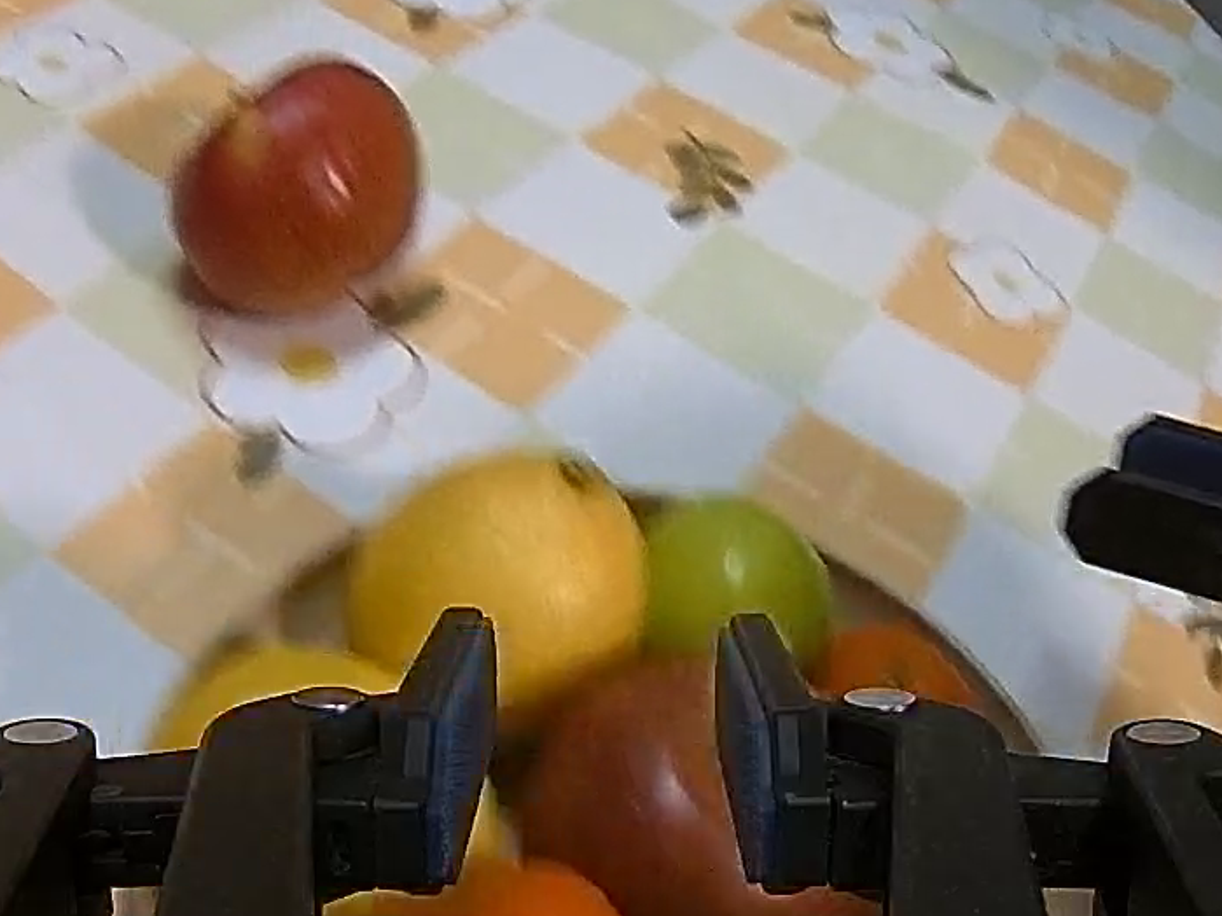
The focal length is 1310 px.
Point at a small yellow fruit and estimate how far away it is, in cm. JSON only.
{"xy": [532, 544], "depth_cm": 23.1}
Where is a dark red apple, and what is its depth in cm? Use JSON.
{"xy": [619, 798], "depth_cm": 20.1}
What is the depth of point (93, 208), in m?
0.35
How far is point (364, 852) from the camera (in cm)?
9.7
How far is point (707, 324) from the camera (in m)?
0.38
